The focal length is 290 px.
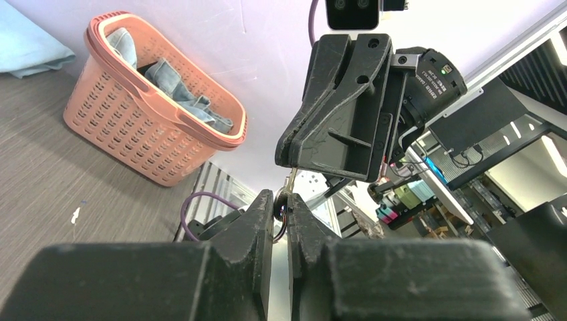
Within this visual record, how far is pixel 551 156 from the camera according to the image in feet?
13.322

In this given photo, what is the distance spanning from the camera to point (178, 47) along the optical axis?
59.9 centimetres

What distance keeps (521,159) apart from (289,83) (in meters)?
5.138

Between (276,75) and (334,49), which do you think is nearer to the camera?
(334,49)

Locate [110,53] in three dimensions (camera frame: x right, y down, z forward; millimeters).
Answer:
(-246, -156, 408)

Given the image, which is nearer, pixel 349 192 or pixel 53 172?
pixel 53 172

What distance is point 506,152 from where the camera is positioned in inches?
167.68

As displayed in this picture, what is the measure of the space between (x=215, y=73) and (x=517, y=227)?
3922mm

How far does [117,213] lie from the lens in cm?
46.9

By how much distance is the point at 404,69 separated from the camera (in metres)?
0.204

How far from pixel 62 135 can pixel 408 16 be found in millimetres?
679

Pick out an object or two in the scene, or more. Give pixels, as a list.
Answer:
- key (289, 182)

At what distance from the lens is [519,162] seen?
432.4 centimetres

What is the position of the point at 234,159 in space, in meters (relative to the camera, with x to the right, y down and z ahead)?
(-0.128, -0.008, 0.759)

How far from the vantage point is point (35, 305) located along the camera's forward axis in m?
0.030

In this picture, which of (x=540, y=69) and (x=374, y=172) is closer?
(x=374, y=172)

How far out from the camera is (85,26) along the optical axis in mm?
569

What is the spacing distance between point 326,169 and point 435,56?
0.574 ft
